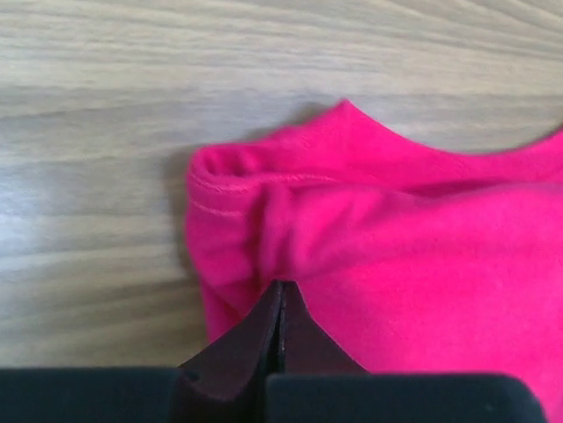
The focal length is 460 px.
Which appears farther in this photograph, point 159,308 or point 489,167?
point 489,167

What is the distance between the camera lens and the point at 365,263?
159 millimetres

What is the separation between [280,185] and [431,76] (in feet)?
0.27

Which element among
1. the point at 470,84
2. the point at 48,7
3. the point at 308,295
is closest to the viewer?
the point at 48,7

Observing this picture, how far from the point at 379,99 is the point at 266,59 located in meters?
0.04

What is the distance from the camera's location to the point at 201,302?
0.15 m

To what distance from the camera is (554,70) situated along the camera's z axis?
0.670 ft

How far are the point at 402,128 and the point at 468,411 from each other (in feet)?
0.51

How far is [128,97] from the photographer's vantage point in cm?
13.8

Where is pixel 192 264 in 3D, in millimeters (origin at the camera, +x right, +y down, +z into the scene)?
(-29, 17, 148)

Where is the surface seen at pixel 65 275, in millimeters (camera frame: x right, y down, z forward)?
(-63, 19, 134)

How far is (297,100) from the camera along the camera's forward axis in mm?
158

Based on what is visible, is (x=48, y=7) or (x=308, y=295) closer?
(x=48, y=7)

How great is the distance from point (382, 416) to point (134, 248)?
12.2 cm

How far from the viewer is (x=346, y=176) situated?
16.1 cm

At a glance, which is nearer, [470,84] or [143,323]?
[143,323]

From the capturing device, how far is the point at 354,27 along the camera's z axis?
0.17 meters

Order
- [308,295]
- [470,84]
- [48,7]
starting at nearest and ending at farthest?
1. [48,7]
2. [308,295]
3. [470,84]

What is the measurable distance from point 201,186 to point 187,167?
1.2 cm

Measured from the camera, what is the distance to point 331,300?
15.6 cm

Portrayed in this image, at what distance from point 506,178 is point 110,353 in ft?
0.55

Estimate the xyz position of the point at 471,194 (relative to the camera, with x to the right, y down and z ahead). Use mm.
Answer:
(72, -6, 170)

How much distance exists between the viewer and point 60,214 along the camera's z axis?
0.13 m
